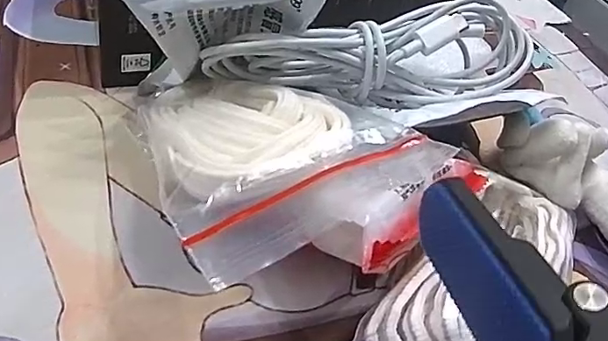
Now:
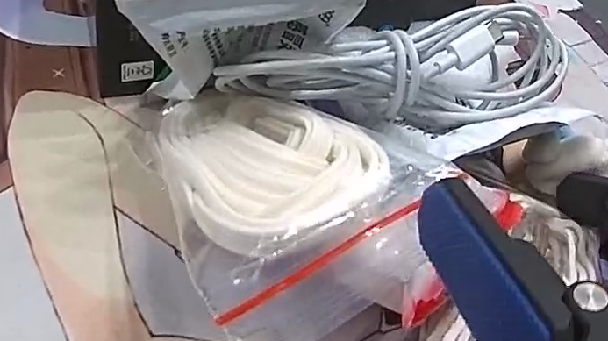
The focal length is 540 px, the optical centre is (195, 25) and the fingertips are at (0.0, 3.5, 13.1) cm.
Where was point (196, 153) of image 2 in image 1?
[180, 123]
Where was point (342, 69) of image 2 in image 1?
[314, 51]
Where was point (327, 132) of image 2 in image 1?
[297, 103]
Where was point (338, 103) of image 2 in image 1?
[315, 88]
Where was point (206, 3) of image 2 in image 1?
out of view
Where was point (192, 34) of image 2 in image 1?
[178, 15]
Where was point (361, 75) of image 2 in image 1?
[332, 58]
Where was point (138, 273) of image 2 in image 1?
[125, 233]
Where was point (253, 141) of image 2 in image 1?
[231, 110]
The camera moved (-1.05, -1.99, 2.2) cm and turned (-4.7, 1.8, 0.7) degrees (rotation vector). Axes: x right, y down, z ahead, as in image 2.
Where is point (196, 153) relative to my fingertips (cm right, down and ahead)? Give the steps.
In image 1: (180, 123)
Lens distortion: small
Corrected for the turn = (180, 123) rotated by (4.7, -1.8, -0.7) degrees = (164, 78)
Disparity in y = 78 - 153 = -75 px
Pixels from centre = 78 - 25 = 53 px
Depth = (focal length * move down - pixels from centre * move ahead) / disparity = (540 * (-1.99) - 53 * 2.2) / (-75) = (-1074.6 - 116.6) / (-75) = -1191.2 / (-75) = 15.9 cm
Right of the camera = (x - centre x) * depth / focal length = (196 - 195) * 15.9 / 540 = 0.0 cm
Down from the camera = (y - centre y) * depth / focal length = (153 - 25) * 15.9 / 540 = 3.8 cm
From the fingertips = (right, down, depth) - fingertips = (0.0, 3.8, 15.9) - (0.0, 3.5, 13.1) = (0.0, 0.3, 2.8) cm
Is that point where the fingertips would close? no
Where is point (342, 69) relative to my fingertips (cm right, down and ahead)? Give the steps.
In image 1: (314, 51)
Lens distortion: small
Corrected for the turn = (314, 51) rotated by (4.7, -1.8, -0.7) degrees = (296, 5)
Disparity in y = 5 - 69 = -64 px
Pixels from centre = 5 - 25 = -20 px
Depth = (focal length * move down - pixels from centre * move ahead) / disparity = (540 * (-1.99) - (-20) * 2.2) / (-64) = (-1074.6 - (-44)) / (-64) = -1030.6 / (-64) = 16.1 cm
Right of the camera = (x - centre x) * depth / focal length = (342 - 195) * 16.1 / 540 = 4.4 cm
Down from the camera = (y - centre y) * depth / focal length = (69 - 25) * 16.1 / 540 = 1.3 cm
From the fingertips = (right, down, depth) - fingertips = (4.4, 1.3, 16.1) - (0.0, 3.5, 13.1) = (4.4, -2.2, 3.0) cm
Is that point where the fingertips would close? no
